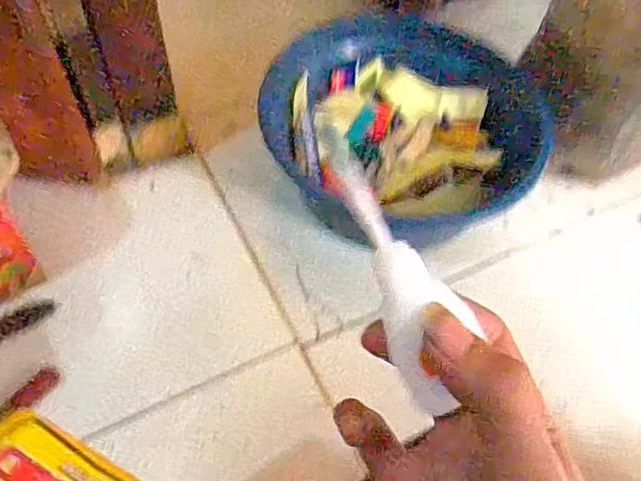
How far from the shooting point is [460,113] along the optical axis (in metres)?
0.807

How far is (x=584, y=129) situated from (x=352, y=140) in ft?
0.973

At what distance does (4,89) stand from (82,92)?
3.04 inches

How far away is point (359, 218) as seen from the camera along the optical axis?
2.461 feet

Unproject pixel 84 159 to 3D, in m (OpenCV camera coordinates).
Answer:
(-0.288, -0.098, 0.718)

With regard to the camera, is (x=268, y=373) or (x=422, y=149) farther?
(x=422, y=149)

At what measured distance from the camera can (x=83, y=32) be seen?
0.617 metres

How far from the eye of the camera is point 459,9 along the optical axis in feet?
3.430

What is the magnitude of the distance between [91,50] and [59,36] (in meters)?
0.037

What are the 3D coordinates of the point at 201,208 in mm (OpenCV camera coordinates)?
(-155, -42, 759)

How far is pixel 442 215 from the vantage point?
760 mm

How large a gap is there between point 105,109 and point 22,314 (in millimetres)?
252

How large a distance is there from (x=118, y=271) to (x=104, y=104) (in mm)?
197

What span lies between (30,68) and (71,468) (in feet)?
1.589

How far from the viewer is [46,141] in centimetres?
67.6

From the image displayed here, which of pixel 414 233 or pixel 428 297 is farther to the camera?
pixel 414 233

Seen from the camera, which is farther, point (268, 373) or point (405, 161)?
point (405, 161)

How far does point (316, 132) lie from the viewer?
0.758 m

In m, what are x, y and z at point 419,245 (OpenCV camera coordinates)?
(0.133, 0.006, 0.768)

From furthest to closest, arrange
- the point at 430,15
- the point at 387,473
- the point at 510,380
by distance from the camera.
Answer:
1. the point at 430,15
2. the point at 387,473
3. the point at 510,380

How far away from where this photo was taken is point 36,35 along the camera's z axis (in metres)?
0.596

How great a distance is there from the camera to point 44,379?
61.5 cm

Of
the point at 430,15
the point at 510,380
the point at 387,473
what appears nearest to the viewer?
the point at 510,380
